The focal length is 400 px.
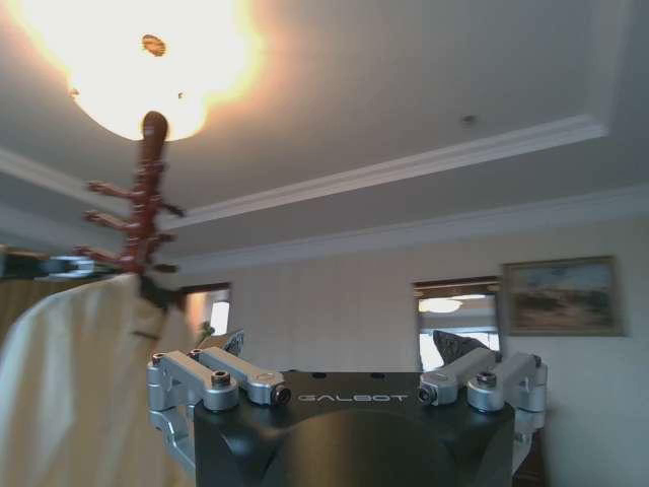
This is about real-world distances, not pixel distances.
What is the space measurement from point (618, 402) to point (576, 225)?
4.412 ft

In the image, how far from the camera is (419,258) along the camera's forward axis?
379.2cm

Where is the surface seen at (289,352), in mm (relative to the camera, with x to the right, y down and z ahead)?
(-318, 1137, 4233)

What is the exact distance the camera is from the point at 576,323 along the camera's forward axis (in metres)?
3.030

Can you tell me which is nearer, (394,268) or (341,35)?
(341,35)

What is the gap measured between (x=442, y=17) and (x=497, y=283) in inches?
91.15

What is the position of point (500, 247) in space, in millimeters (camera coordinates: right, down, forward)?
(1585, 9, 3457)

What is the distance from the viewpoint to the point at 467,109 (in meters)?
2.398

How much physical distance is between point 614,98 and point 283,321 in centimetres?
341.3

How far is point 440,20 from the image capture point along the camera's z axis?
1.796 metres

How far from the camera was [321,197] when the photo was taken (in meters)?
3.366

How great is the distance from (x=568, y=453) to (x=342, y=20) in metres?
3.226

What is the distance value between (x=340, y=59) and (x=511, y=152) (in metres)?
1.365

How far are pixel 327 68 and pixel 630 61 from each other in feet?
4.751

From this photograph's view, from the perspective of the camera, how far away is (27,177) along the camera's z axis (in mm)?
3065

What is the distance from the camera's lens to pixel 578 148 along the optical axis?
255.3 centimetres

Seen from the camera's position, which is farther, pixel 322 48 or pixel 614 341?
pixel 614 341

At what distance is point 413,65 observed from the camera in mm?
2064

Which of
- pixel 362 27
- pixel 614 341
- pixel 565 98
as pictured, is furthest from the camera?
pixel 614 341

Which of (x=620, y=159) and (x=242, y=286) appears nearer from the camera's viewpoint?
(x=620, y=159)

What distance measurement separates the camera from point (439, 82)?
7.176 feet

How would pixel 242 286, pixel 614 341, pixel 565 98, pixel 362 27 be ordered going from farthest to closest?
1. pixel 242 286
2. pixel 614 341
3. pixel 565 98
4. pixel 362 27

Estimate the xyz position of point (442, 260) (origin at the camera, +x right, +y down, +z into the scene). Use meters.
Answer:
(1.144, 0.132, 3.678)
